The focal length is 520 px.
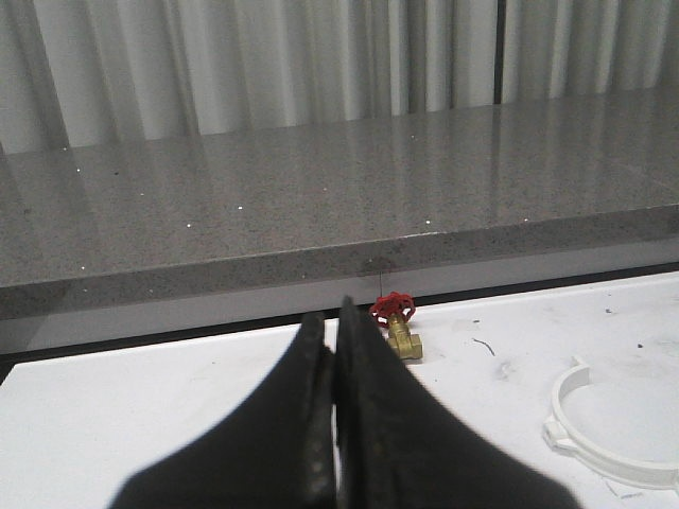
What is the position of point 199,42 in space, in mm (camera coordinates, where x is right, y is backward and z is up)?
(-279, -1039, 373)

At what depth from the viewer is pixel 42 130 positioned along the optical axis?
1.119 meters

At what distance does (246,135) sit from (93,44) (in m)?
0.345

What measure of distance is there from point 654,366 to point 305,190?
1.556 feet

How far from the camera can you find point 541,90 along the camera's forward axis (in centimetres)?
122.2

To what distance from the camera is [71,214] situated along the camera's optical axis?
740 mm

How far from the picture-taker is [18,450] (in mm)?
467

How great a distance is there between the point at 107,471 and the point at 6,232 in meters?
0.408

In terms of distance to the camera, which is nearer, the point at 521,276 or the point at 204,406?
the point at 204,406

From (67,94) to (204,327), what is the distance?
2.328ft

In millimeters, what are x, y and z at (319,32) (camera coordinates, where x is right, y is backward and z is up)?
(-43, -1104, 420)

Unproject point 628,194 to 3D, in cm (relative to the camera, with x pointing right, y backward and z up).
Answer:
(35.6, -64.8, 4.5)

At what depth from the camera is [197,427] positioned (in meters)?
0.476

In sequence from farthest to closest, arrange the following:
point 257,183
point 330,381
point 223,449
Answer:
point 257,183 → point 330,381 → point 223,449

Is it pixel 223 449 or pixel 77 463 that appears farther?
pixel 77 463

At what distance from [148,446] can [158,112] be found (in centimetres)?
80.7

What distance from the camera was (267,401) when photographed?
80 millimetres

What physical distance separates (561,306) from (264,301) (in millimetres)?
344

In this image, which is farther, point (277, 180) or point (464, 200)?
point (277, 180)

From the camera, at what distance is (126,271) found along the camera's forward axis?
1.858 feet

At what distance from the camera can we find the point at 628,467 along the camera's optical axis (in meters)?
0.387

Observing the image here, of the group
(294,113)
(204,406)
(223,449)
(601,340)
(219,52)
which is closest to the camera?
(223,449)

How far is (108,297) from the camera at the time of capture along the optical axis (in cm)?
57.5
